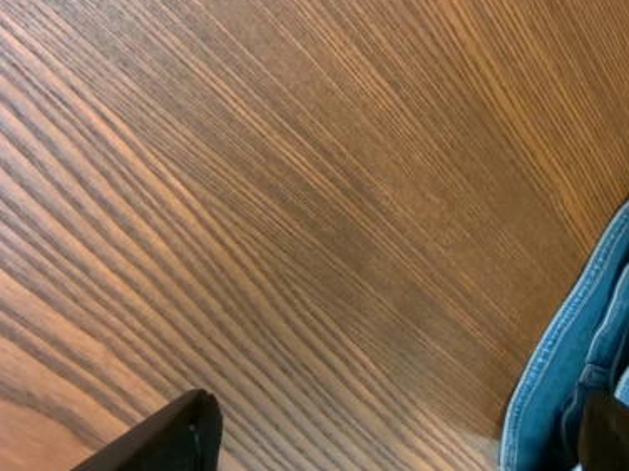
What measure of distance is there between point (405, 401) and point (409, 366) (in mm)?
21

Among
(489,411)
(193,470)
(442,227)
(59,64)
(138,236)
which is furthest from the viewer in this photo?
(489,411)

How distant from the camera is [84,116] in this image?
21.2 cm

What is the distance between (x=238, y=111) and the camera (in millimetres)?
220

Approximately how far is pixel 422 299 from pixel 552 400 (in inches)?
4.06

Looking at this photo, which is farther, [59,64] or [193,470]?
[59,64]

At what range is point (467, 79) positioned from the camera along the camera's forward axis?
9.18 inches

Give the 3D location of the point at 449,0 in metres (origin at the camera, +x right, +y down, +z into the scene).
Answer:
(0.057, -0.100, 0.221)

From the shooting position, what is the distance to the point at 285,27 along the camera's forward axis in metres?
0.214

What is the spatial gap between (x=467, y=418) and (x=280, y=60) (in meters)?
0.210

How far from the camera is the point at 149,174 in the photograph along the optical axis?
0.222 m

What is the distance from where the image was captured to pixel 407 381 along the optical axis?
0.276 m

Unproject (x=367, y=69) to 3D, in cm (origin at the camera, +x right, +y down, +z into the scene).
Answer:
(2.2, -6.9, 22.4)

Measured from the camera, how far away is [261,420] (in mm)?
266

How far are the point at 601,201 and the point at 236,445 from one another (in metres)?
0.221

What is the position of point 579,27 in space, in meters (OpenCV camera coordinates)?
(0.124, -0.098, 0.236)

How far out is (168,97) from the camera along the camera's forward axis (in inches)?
8.45

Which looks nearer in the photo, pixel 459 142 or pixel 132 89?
pixel 132 89

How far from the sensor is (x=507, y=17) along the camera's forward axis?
22.8cm

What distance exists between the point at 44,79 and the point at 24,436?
14.6 centimetres

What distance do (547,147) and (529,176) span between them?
0.65 inches

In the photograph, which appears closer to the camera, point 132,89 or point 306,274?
point 132,89

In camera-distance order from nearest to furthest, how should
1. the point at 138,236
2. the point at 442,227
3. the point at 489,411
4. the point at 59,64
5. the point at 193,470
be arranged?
the point at 193,470 < the point at 59,64 < the point at 138,236 < the point at 442,227 < the point at 489,411
